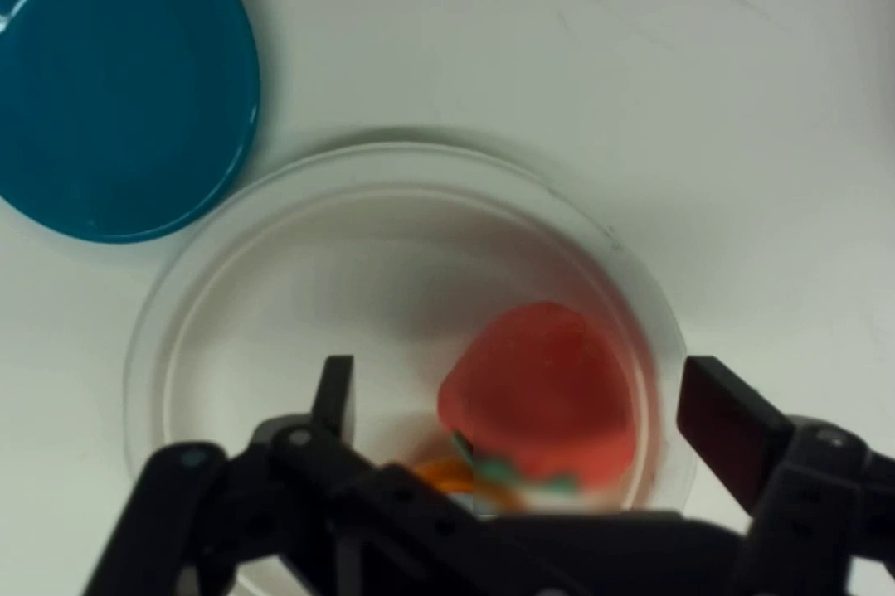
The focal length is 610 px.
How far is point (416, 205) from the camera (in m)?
0.192
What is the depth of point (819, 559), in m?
0.077
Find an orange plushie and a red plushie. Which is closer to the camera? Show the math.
Orange plushie: pixel (449, 473), depth ≈ 19.6 cm
Red plushie: pixel (539, 380), depth ≈ 16.4 cm
Comparison: 16.4 < 19.6
Closer: red plushie
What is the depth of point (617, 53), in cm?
18.2
